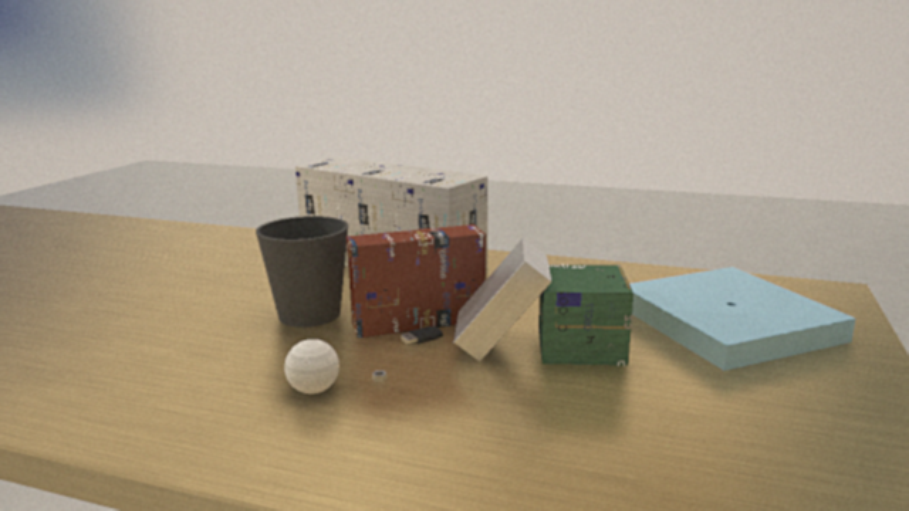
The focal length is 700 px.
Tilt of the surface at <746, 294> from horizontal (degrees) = 0
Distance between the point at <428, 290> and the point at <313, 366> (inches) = 6
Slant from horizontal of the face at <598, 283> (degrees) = 0
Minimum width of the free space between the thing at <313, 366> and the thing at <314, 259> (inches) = 4
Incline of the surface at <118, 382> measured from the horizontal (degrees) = 0
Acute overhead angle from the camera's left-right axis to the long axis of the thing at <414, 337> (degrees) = 31
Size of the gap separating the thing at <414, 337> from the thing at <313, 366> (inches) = 3
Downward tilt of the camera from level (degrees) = 18
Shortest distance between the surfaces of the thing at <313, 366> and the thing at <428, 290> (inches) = 3
